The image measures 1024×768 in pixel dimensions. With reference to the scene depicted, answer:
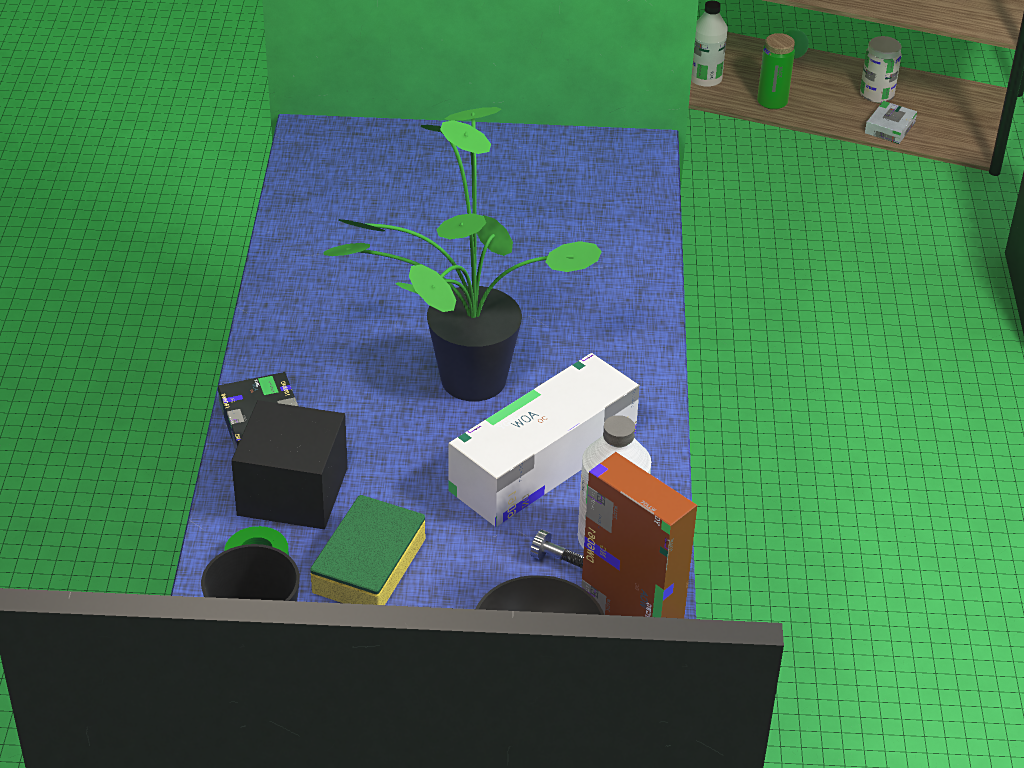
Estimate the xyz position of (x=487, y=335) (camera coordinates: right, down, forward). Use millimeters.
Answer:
(-26, -51, 2117)

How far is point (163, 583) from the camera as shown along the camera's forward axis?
2971mm

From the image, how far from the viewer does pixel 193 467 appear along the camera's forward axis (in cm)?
315.5

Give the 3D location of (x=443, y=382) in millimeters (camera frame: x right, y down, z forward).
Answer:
(-74, -2, 2179)

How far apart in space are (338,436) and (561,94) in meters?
0.700

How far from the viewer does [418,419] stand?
2152 millimetres

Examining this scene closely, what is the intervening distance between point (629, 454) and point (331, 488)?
0.311 m

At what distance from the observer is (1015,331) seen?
3.444m

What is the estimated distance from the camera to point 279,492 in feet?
6.574

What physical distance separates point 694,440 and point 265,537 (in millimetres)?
1345

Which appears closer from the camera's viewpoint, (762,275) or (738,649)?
(738,649)

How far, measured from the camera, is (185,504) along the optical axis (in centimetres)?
309.4

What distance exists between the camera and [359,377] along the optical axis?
7.218 feet

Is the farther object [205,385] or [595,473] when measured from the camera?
[205,385]

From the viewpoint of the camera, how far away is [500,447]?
202.1 cm

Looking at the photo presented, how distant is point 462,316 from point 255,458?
289 millimetres

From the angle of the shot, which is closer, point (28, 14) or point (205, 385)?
point (205, 385)
